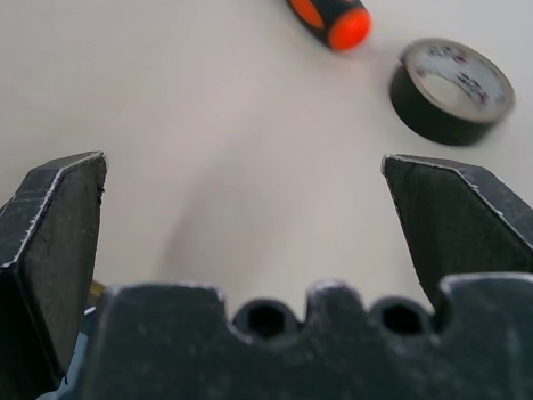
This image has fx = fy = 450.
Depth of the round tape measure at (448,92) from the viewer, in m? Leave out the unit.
0.21
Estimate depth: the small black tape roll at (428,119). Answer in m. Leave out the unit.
0.20
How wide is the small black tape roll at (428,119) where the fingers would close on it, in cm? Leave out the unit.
5
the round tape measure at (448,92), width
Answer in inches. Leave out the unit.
2
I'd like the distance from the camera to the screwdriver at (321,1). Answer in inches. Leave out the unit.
9
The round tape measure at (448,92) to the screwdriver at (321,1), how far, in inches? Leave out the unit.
3
